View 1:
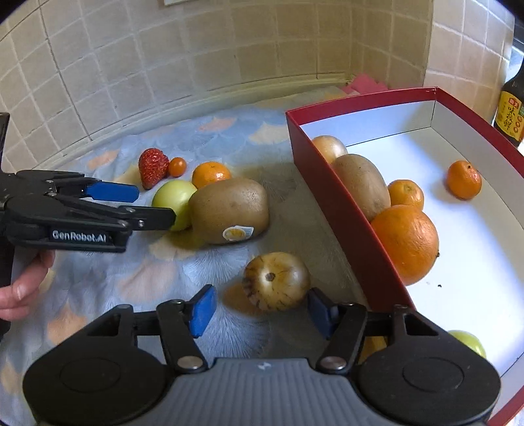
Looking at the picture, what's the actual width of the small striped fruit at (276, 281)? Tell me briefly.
Best guess: 44 mm.
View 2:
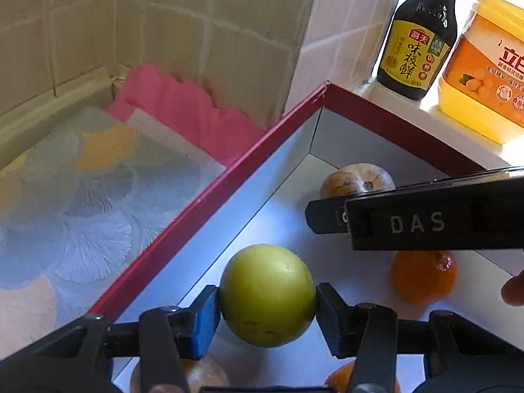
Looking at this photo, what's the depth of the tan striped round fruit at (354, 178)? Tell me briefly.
Estimated at 184 mm.
